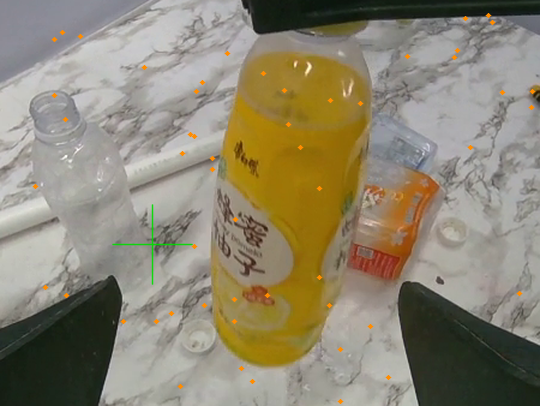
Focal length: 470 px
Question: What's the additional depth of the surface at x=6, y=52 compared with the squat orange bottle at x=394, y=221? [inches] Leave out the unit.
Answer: 8.0

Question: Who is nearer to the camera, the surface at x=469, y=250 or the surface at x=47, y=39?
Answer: surface at x=469, y=250

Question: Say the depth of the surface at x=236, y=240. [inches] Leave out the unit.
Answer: 8.0

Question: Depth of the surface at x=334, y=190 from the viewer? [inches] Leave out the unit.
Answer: 7.1

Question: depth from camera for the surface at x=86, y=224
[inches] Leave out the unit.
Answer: 13.6

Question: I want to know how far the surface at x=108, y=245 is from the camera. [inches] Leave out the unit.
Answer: 14.8

